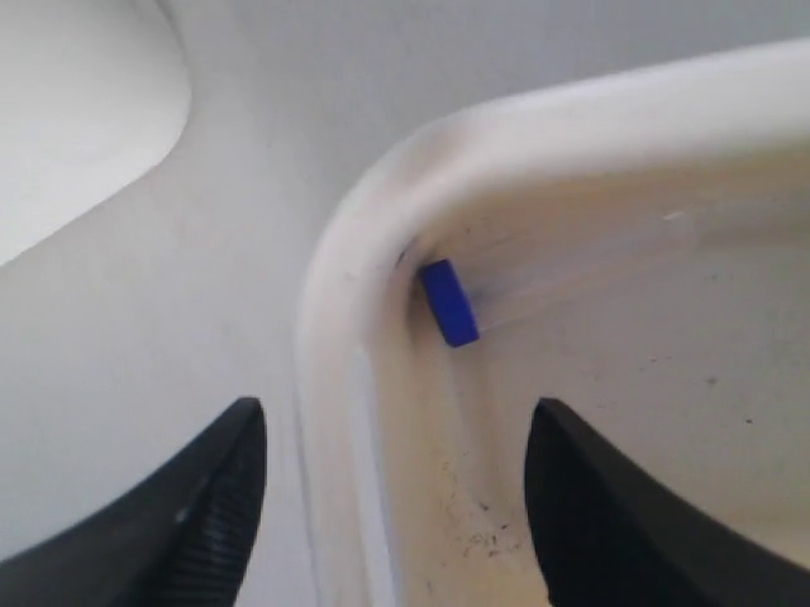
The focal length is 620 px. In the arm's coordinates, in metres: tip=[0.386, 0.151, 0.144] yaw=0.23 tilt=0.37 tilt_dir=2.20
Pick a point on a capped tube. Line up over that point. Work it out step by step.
Capped tube: at (449, 302)
Spot straight below the gripper: (446, 349)
Error right in the image ~ 0.002 m
Error up in the image ~ 0.021 m
Image right, in the arm's axes = (cos(yaw), sin(yaw)) = (cos(0.23), sin(0.23)) = (0.974, 0.228)
Image up, in the arm's axes = (-sin(yaw), cos(yaw)) = (-0.228, 0.974)
Move = error right * image right + error up * image up = 0.002 * (0.974, 0.228) + 0.021 * (-0.228, 0.974) = (-0.003, 0.021) m
Goal = tip + move = (0.386, 0.151) + (-0.003, 0.021) = (0.383, 0.172) m
Distance to move = sqrt((-0.003)**2 + 0.021**2) = 0.021 m
Already lined up (within 0.02 m)? 0.021 >= 0.02, so no
